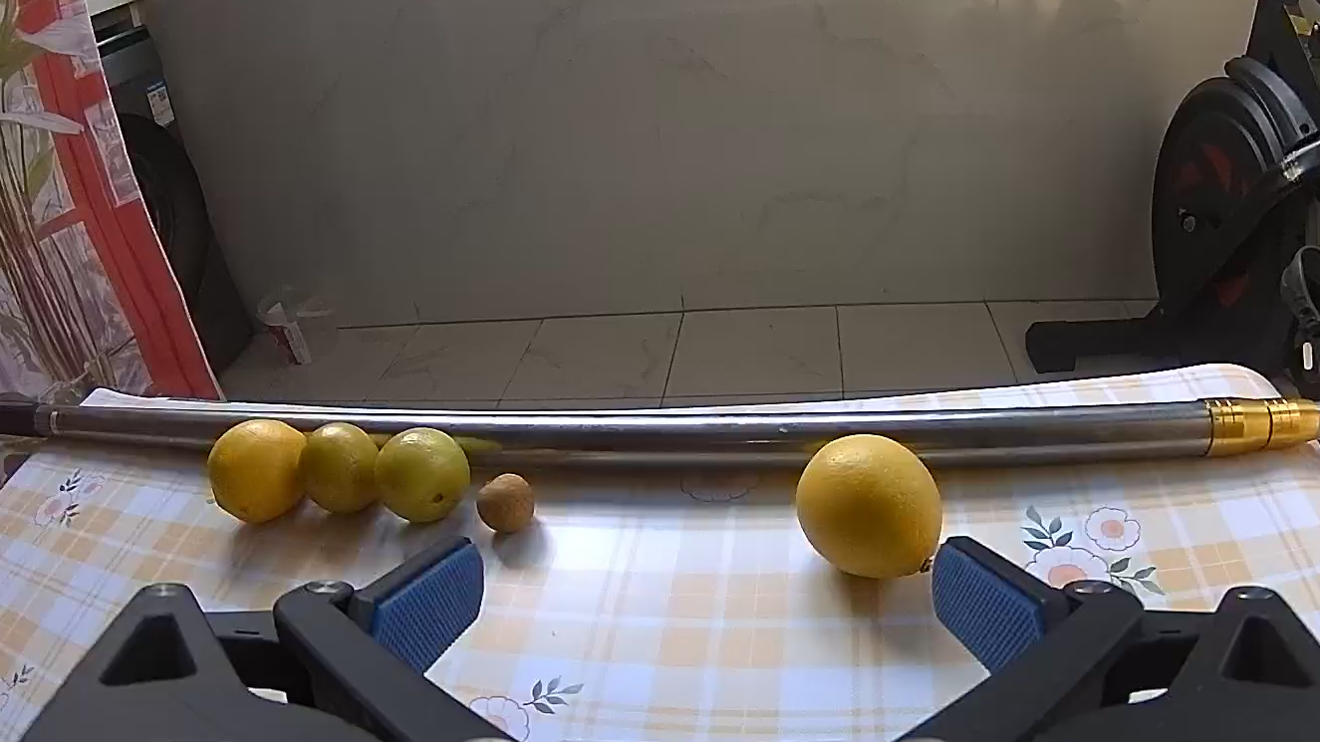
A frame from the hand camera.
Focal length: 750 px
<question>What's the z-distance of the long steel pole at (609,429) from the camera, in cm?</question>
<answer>Maybe 36.3 centimeters.</answer>
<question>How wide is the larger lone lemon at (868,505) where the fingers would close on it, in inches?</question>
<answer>About 2.3 inches across.</answer>
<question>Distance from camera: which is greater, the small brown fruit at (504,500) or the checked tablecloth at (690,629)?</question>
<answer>The small brown fruit is the farther one.</answer>
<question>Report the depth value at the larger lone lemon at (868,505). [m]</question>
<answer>The larger lone lemon at (868,505) sits about 0.274 meters away.</answer>
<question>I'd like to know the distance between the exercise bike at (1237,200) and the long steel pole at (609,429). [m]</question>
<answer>Best guess: 0.954 meters.</answer>
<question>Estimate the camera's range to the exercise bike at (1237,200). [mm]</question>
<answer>The camera is 826 millimeters from the exercise bike at (1237,200).</answer>
